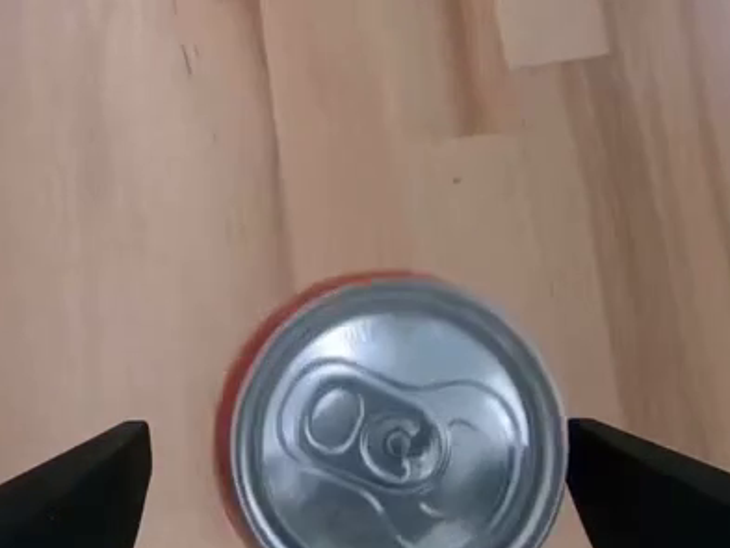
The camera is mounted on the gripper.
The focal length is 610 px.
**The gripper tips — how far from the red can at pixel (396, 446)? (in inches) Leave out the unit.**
0.4

